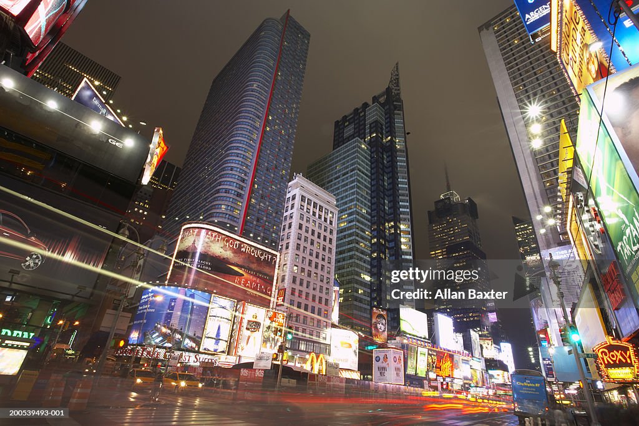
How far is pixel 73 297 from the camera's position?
12.8 m

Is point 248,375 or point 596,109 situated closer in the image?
point 596,109

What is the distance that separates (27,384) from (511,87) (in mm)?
87259

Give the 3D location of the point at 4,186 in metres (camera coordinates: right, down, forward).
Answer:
(-12.30, -1.02, 11.74)

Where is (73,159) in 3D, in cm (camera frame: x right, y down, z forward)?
(-1052, -227, 1286)

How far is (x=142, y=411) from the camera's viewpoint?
12609 mm

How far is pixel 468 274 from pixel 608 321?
59.9 ft

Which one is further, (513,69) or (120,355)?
(513,69)

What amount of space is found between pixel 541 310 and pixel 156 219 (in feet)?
269

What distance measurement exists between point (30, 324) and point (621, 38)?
109 ft

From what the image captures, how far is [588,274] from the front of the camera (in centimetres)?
2600

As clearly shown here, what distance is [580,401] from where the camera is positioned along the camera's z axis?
30.9 m

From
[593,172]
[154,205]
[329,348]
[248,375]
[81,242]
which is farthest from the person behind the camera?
[329,348]

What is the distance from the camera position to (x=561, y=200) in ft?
163

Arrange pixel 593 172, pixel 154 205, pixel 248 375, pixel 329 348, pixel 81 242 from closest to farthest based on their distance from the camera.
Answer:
pixel 81 242
pixel 593 172
pixel 248 375
pixel 154 205
pixel 329 348

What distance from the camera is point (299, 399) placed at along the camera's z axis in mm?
24953

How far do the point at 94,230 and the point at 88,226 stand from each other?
0.28m

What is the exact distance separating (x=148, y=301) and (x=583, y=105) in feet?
192

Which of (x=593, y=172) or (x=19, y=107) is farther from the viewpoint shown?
(x=593, y=172)

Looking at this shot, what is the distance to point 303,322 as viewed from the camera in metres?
66.3

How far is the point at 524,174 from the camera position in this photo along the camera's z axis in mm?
59406

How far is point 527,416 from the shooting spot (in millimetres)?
22531

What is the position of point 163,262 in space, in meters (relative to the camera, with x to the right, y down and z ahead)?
(-31.22, 9.97, 60.12)
